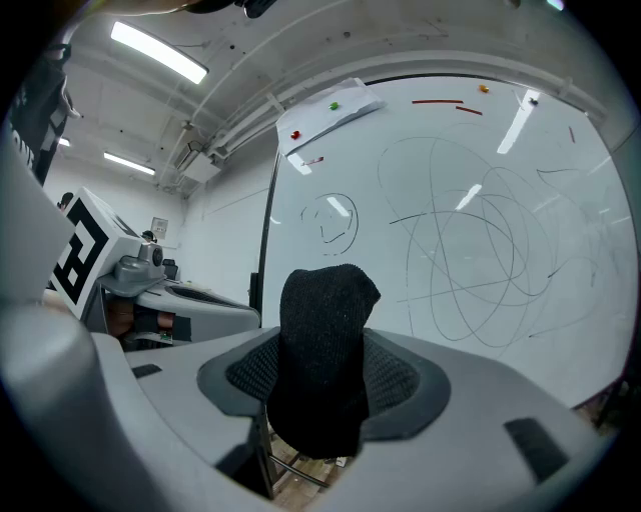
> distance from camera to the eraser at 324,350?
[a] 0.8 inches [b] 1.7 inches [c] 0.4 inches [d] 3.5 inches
d
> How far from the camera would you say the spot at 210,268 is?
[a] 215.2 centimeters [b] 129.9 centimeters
a
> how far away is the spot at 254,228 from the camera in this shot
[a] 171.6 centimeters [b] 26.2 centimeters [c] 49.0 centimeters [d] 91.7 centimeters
a
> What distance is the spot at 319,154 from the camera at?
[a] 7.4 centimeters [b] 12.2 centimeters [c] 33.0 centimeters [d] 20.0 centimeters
c
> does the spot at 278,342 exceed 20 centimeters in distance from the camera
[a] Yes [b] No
b
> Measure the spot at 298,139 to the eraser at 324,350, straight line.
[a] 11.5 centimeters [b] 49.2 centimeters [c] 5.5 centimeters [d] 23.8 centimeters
b
